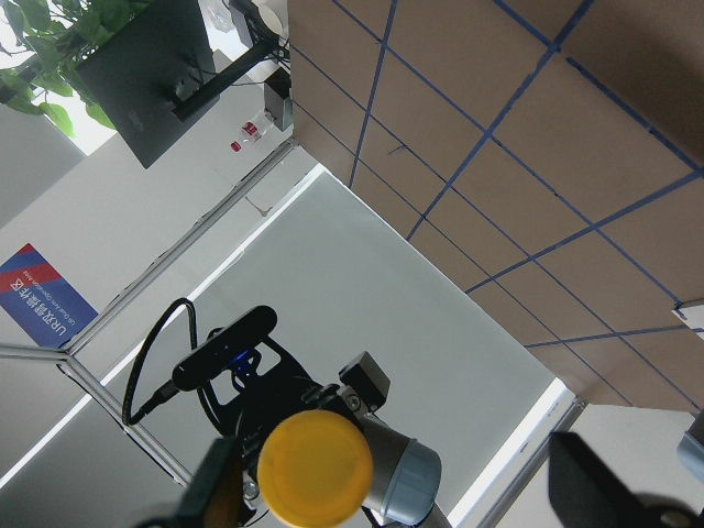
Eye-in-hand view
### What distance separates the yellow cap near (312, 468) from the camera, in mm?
The camera is 191 mm from the yellow cap near (312, 468).

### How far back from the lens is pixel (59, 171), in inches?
102.2 in.

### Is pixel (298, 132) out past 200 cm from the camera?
No

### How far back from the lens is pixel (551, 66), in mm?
667 mm, roughly.

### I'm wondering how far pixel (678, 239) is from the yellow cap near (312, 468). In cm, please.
~74.0 cm

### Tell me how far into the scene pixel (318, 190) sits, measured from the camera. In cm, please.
About 275.6 cm from the camera.

